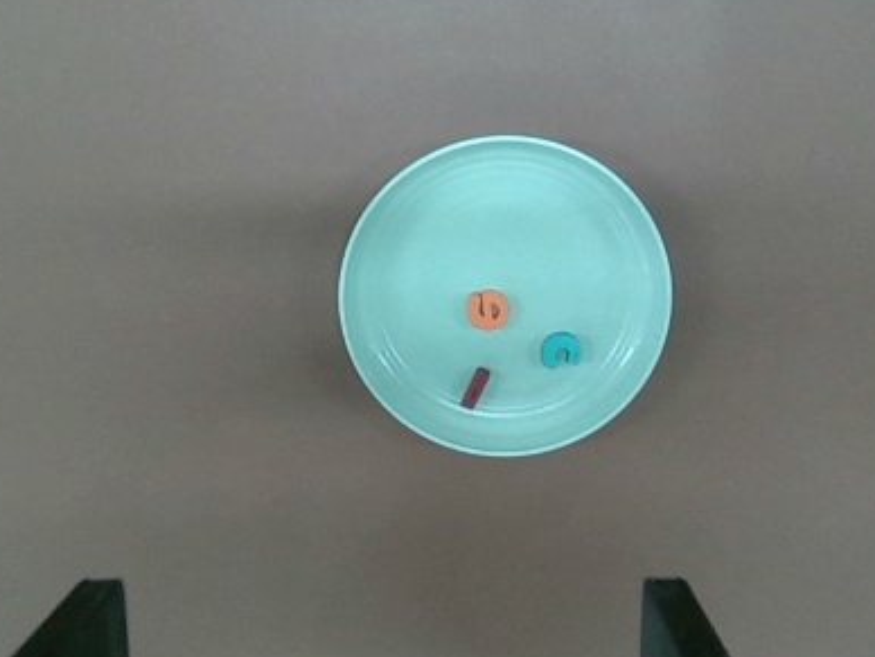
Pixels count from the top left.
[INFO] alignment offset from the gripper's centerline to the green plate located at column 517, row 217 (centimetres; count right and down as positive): (+5.5, -6.0)
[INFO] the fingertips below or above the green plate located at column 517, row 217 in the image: below
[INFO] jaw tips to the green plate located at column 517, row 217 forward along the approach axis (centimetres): 37.0
